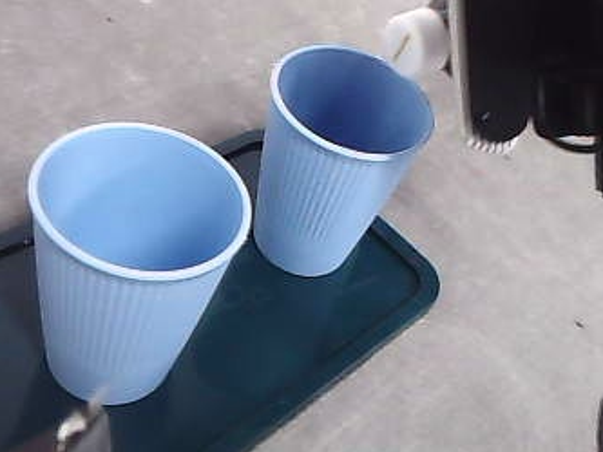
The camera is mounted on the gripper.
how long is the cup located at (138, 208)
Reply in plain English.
My estimate is 11.7 centimetres.
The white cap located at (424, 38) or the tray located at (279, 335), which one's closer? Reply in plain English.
The white cap, I think.
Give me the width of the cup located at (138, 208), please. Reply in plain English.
I'd estimate 7.8 centimetres.
